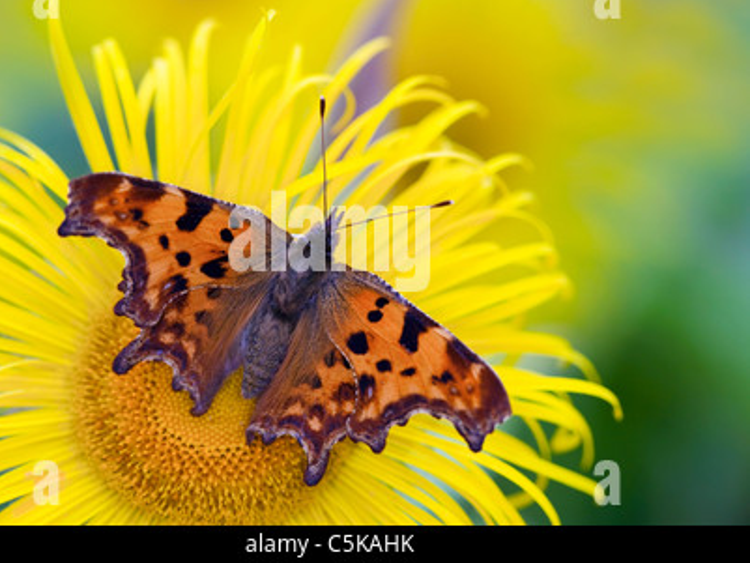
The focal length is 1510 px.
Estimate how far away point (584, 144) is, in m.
0.20
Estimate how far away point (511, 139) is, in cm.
20.4
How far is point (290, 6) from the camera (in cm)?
20.1
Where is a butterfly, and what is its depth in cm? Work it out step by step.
Pixel: (279, 322)
Opposite edges: (66, 210), (489, 431)
Span in the image = sqrt((489 - 66)^2 + (431 - 210)^2) = 477 px
Physical span ≈ 4.9 cm
Distance from the camera = focal length * physical span / span in the image = 1510 * 4.9 / 477 = 15.5 cm
